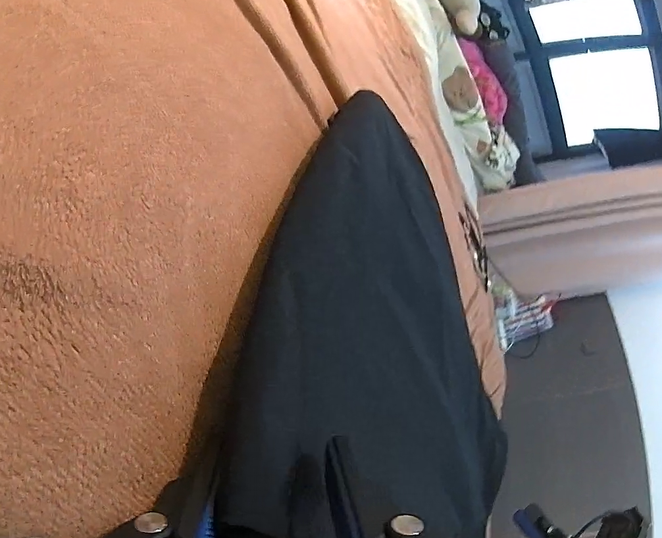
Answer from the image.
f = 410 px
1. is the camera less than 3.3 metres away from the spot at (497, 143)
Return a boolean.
True
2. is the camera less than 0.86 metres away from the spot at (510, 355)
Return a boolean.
False
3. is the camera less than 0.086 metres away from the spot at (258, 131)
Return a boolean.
False
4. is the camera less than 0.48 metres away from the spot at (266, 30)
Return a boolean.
True
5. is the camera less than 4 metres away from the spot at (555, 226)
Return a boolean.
True
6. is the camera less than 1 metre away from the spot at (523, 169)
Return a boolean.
False
